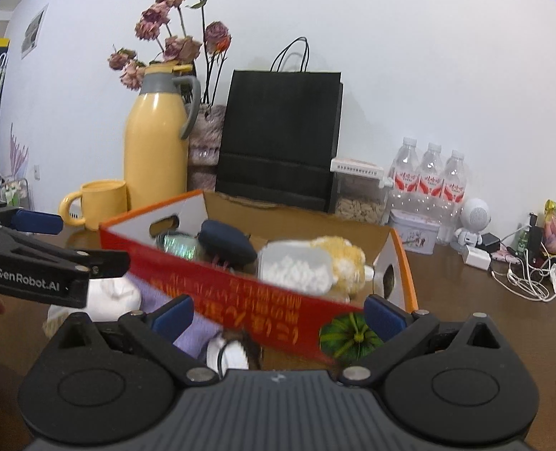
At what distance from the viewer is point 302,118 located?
51.4 cm

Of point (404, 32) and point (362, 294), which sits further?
point (404, 32)

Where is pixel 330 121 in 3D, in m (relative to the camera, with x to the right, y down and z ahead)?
(0.103, -0.206, 0.491)

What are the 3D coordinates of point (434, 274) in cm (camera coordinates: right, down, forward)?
(27.0, 8.4, 39.8)

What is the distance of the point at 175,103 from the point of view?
18.14 inches

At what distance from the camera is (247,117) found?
55.3 centimetres

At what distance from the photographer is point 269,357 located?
21.1 cm

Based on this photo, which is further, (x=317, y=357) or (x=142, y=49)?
(x=142, y=49)

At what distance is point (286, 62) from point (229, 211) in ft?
1.40

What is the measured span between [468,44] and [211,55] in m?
0.63

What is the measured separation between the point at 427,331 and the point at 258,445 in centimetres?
6.5

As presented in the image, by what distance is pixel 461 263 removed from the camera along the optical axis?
0.46 metres

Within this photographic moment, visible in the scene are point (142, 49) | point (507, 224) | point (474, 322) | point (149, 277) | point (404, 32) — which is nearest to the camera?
point (474, 322)

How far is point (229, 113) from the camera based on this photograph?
1.844 feet

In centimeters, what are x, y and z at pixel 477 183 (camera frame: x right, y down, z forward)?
(49.8, -10.8, 52.4)

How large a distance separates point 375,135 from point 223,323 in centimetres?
54.3

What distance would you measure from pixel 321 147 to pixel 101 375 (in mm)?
522

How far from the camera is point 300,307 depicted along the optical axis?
196 mm

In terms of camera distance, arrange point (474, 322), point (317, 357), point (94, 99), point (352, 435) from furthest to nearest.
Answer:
point (94, 99)
point (317, 357)
point (474, 322)
point (352, 435)

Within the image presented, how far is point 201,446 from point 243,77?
62.7cm

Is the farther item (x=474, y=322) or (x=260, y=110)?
(x=260, y=110)

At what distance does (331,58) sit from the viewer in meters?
0.55

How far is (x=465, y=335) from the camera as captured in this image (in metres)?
0.07
